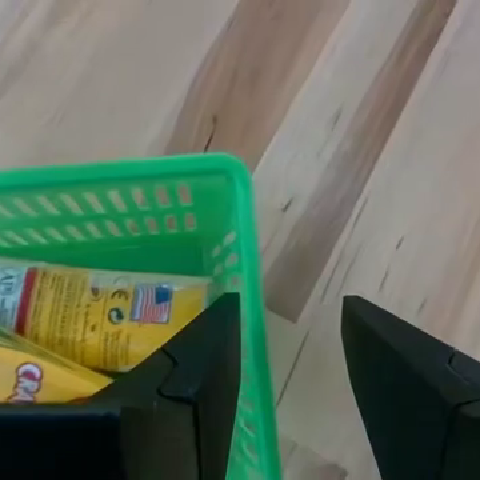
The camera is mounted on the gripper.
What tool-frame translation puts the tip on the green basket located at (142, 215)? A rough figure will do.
2 in left, then 1 in up, then 2 in forward
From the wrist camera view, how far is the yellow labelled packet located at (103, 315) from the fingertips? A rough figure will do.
3 in
